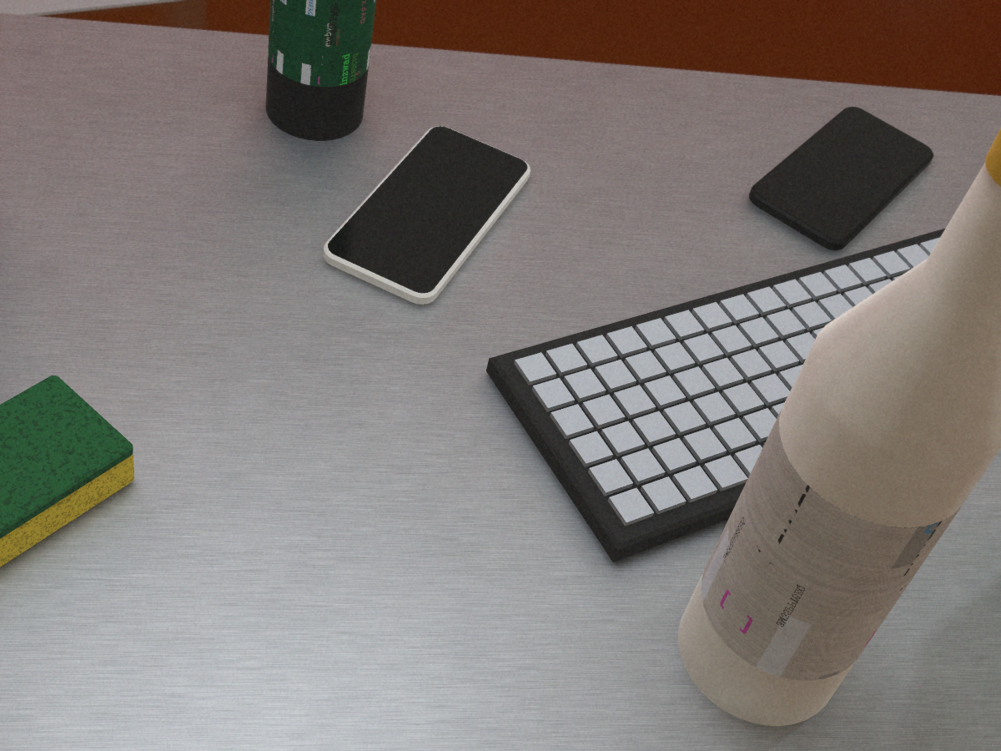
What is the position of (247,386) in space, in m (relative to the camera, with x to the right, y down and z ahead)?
(-0.127, 0.006, 0.688)

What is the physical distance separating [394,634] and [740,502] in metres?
0.165

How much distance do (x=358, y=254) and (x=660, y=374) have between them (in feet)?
0.586

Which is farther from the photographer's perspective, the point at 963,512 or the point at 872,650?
the point at 963,512

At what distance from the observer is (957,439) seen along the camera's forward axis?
0.467 meters

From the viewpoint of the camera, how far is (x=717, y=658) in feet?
1.941

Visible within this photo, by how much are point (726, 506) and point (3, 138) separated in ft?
1.498

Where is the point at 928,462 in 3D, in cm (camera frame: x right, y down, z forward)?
(14.7, 3.0, 47.0)

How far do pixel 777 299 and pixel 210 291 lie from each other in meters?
0.314

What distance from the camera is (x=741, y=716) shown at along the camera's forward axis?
23.79 inches

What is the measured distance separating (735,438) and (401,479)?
171 mm

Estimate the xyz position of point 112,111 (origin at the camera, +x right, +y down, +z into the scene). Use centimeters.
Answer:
(-23.1, -15.7, 81.4)

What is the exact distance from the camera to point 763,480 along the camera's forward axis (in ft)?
1.745

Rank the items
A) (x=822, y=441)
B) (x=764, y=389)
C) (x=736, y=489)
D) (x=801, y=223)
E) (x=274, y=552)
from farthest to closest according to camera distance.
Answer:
1. (x=801, y=223)
2. (x=764, y=389)
3. (x=736, y=489)
4. (x=274, y=552)
5. (x=822, y=441)

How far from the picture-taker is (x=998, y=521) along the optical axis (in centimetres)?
71.0

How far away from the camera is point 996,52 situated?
8.744 ft

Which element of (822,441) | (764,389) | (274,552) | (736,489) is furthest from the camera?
(764,389)

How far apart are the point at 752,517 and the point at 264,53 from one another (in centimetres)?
49.4

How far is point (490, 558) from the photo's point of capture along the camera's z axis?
2.105 feet

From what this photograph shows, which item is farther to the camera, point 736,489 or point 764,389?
point 764,389

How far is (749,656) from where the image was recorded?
0.575 meters

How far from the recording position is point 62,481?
1.968ft
